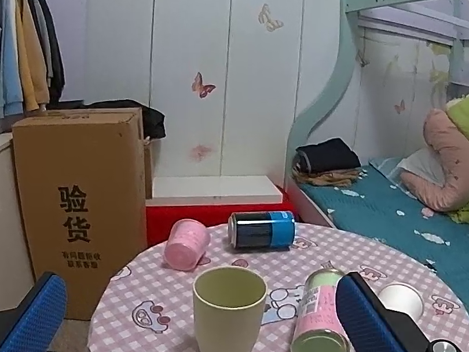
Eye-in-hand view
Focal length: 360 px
Question: I'm about to grab the pink cup at pixel (189, 238). How wide is it? (in metres)
Answer: 0.059

Question: What's the end-to-end length of the pink cup at pixel (189, 238)? (in metres)
Answer: 0.086

Question: Distance of the pink cup at pixel (189, 238) from the lens? (in metres)
Answer: 0.557

Question: which one closer to camera, the pale green cup at pixel (227, 293) or the tall cardboard box at pixel (79, 162)?
Answer: pale green cup

